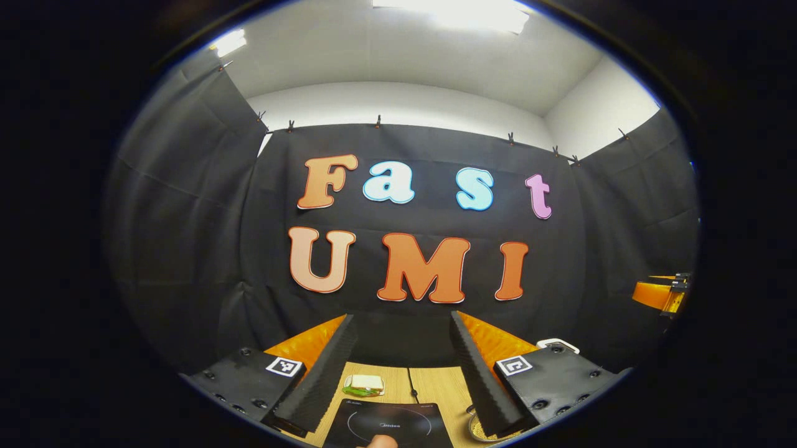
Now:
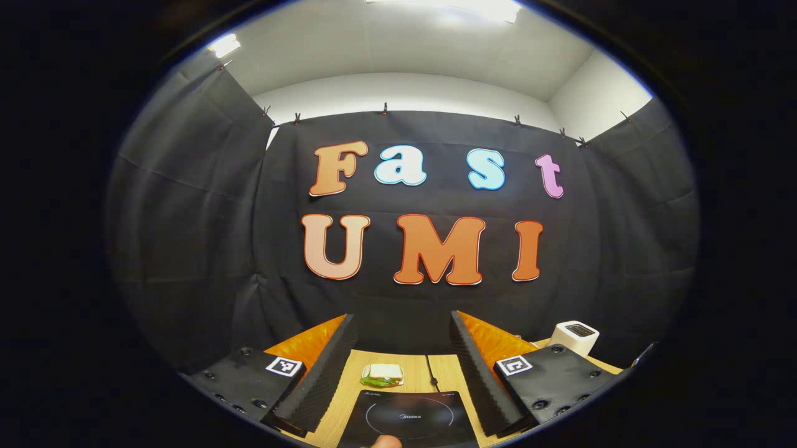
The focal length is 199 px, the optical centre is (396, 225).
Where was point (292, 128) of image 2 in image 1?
[285, 136]
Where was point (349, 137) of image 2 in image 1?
[340, 149]
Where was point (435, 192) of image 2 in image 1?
[422, 211]
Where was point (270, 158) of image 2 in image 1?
[261, 166]
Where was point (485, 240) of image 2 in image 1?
[470, 260]
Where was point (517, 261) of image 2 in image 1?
[501, 281]
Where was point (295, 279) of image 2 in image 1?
[281, 289]
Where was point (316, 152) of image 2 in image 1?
[307, 163]
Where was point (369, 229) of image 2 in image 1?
[354, 246]
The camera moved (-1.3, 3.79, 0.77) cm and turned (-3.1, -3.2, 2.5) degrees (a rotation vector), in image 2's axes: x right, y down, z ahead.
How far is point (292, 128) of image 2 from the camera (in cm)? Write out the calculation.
Match in image 1: (285, 136)
Lens distortion: too large to triangulate
Depth ≈ 96.5 cm
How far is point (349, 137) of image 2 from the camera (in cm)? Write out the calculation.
Match in image 1: (340, 149)
Lens distortion: too large to triangulate
Depth ≈ 93.4 cm
